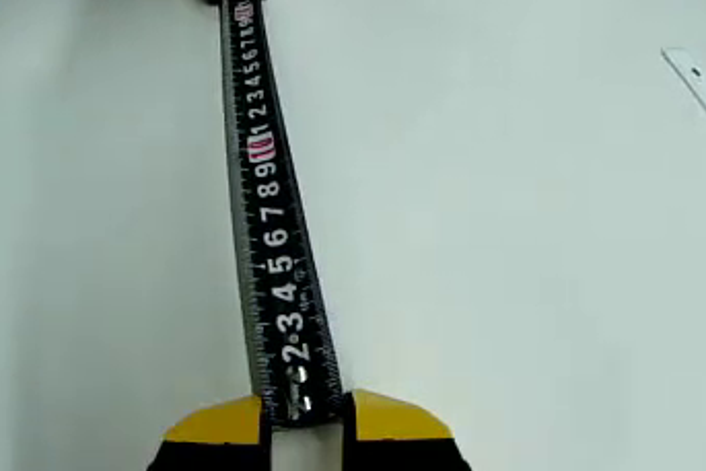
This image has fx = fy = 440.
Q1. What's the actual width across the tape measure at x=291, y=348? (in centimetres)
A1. Just about 2.3 centimetres.

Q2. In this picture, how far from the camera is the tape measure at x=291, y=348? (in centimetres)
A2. 11.8 centimetres, roughly.

